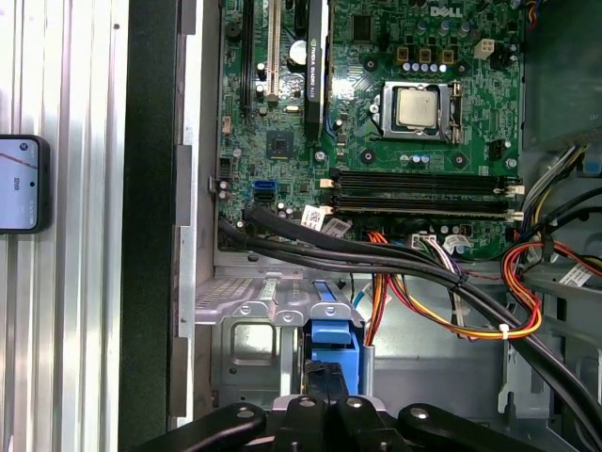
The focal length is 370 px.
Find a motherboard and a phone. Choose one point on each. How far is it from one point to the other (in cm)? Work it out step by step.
Motherboard: pixel (371, 112), depth ≈ 30.0 cm
Phone: pixel (23, 153), depth ≈ 29.6 cm
Gap in the image plane ≈ 28.1 cm
Depth gap = 30.0 − 29.6 = 0.4 cm
Total distance = √(gap in the image plane² + depth gap²) = √(28.1² + 0.4²) = 28.1 cm
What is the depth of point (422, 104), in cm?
29.5
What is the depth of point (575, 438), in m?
0.298
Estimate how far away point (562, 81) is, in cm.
26.8
